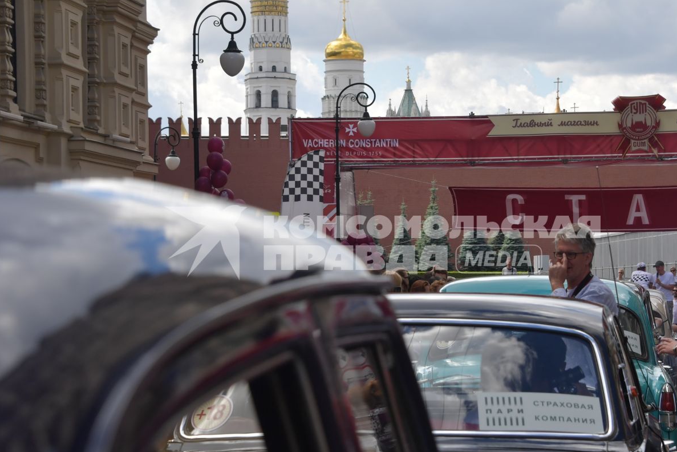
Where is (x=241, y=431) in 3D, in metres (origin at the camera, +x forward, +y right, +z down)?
(1.66, -0.14, 0.29)

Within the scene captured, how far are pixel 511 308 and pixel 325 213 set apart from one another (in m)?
24.2

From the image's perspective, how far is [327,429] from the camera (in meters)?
1.28

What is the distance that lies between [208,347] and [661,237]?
3857 cm

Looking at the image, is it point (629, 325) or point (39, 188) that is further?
point (629, 325)

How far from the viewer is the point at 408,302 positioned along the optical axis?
5155 mm

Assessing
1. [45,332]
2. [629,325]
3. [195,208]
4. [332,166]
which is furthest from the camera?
[332,166]

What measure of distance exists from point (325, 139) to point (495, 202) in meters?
17.4

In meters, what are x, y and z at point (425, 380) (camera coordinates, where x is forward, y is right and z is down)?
(4.88, 0.36, 0.65)

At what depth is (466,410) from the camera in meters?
4.79

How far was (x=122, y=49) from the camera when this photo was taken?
93.3 ft

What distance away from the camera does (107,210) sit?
1106mm

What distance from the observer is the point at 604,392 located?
16.0 ft

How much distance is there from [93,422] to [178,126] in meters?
69.7

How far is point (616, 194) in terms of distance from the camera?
53.9 ft

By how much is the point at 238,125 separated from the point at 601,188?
7130 centimetres

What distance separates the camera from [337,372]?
134 cm

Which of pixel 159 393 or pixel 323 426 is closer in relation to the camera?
pixel 159 393

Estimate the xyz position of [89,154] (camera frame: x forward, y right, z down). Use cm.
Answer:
(2608, -553, -158)

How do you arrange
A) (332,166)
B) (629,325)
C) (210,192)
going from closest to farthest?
(629,325) < (210,192) < (332,166)

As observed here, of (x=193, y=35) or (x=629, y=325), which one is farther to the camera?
(x=193, y=35)

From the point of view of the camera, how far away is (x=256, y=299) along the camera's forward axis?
116cm

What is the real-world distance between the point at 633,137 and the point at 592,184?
14935 mm
